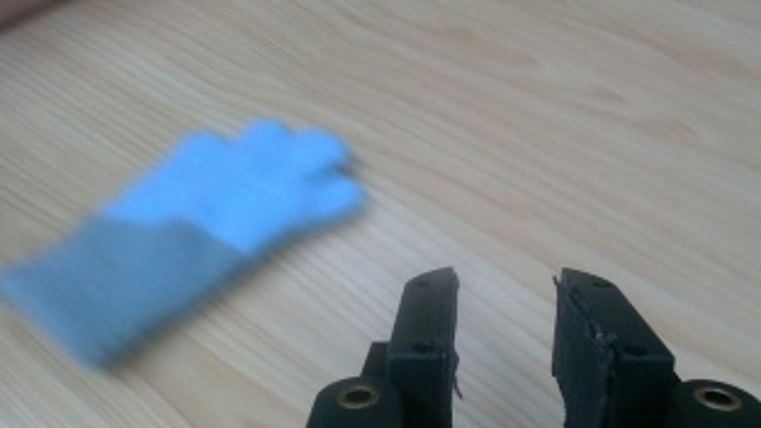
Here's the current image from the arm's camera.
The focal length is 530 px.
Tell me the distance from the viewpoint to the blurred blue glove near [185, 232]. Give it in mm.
204

